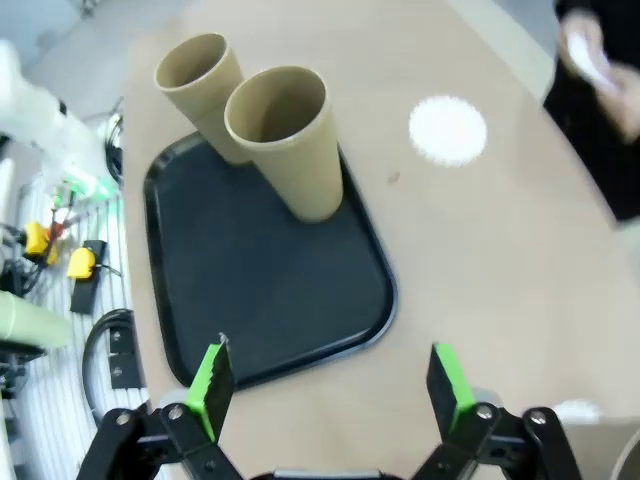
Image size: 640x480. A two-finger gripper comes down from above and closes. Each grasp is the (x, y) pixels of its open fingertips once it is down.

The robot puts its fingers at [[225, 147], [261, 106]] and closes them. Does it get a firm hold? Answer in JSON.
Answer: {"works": false, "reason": "finger_hits_object"}

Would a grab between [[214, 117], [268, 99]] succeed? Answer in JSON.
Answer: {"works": false, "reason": "finger_hits_object"}

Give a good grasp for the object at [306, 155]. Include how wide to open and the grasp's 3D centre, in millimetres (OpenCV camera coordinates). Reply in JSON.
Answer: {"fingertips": [[236, 158], [342, 135]], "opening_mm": 90, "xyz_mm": [-28, -87, 285]}

